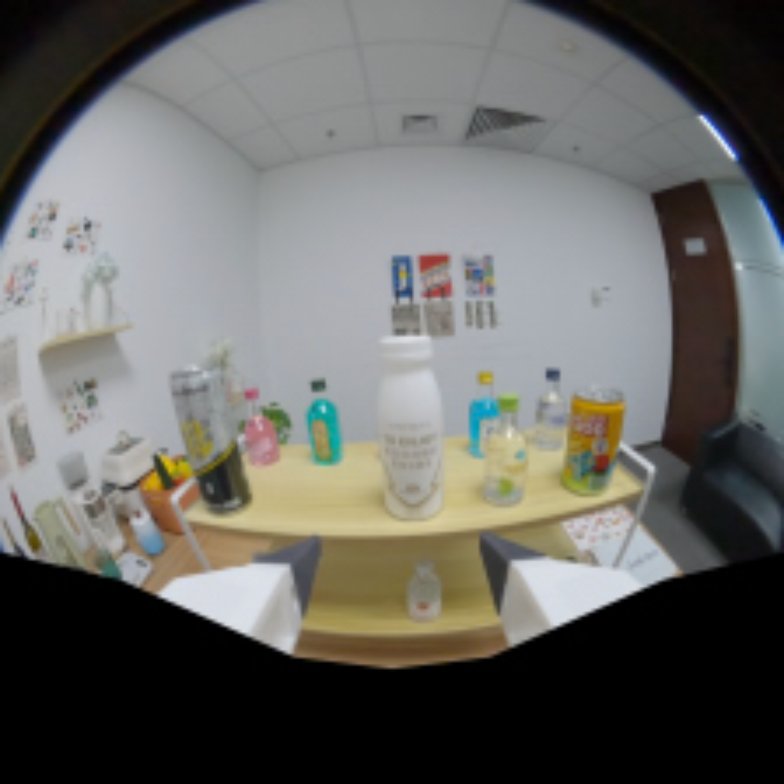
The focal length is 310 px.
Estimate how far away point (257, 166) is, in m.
1.635
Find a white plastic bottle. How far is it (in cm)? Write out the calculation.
Position in the image: (411, 397)
Edge pixels: (379, 428), (442, 428)
Size in the image = 442 − 379 = 63 px
Actual size ≈ 4.8 cm
Distance from the camera = focal length × actual size ÷ size in the image = 310 × 4.8 ÷ 63 = 23.6 cm
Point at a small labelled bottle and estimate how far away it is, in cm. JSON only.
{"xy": [505, 449], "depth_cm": 23.7}
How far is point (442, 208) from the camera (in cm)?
179.0
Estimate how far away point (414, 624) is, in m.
0.284
